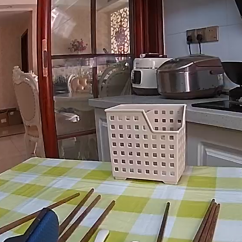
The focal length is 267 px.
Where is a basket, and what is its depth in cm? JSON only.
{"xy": [145, 141], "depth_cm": 51.3}
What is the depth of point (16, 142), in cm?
401.1
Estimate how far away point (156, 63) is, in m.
1.51
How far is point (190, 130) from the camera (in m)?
0.93
